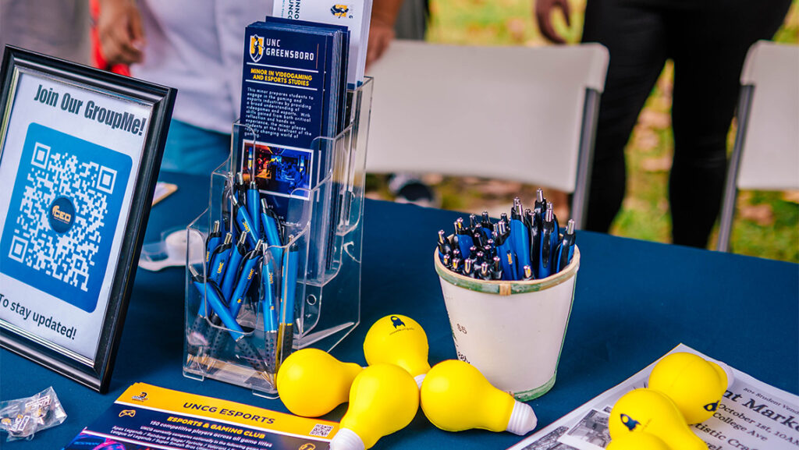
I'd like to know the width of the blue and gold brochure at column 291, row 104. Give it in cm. ~9.2 cm.
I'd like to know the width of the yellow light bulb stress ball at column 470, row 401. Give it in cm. ~5.1 cm.
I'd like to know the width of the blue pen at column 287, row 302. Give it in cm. ~1.1 cm.
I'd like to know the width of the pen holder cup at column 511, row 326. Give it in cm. ~13.4 cm.
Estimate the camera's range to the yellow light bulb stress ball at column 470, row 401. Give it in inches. ~34.9 in.
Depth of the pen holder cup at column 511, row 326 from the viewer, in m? ~0.910 m.
